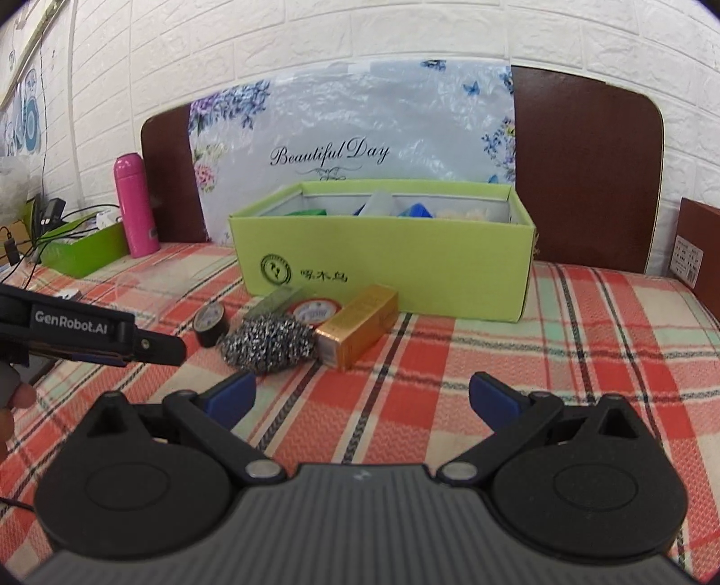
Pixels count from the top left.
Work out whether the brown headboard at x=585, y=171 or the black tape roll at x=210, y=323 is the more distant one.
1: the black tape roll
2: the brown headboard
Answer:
2
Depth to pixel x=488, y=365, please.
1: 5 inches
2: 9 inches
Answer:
2
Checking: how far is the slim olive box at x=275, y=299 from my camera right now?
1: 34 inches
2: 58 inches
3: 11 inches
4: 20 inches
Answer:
3
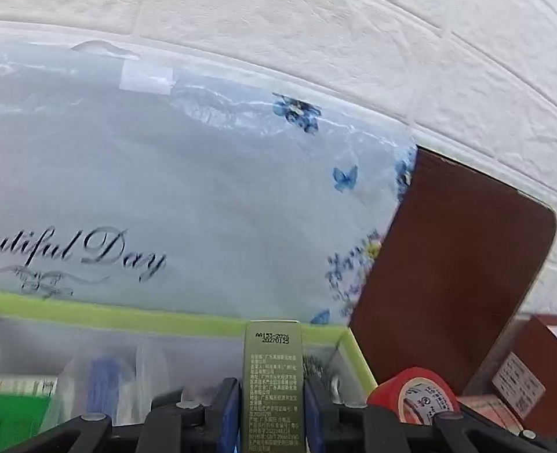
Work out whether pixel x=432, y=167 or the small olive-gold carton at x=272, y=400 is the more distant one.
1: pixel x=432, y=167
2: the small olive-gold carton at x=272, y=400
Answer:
1
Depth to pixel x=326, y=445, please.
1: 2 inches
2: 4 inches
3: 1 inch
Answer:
2
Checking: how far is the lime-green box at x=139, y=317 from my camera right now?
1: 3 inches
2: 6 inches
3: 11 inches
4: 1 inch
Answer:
3
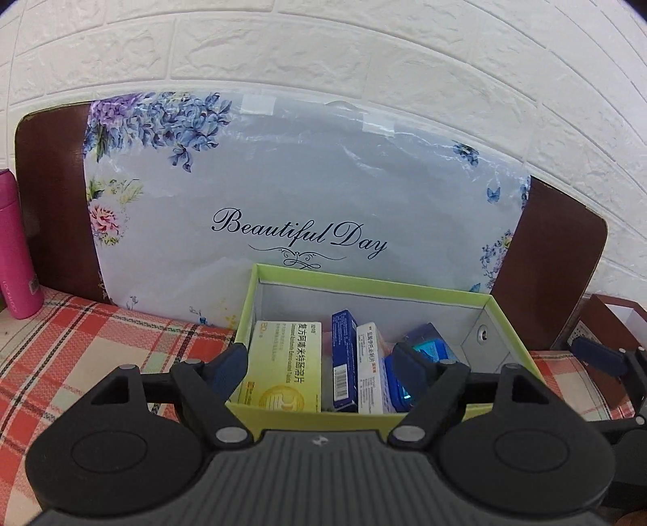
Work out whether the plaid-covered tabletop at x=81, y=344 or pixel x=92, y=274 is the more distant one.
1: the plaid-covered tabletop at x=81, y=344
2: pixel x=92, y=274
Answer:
2
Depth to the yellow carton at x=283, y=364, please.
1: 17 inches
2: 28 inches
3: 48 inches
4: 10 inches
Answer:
4
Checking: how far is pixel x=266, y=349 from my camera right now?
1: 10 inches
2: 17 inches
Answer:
1
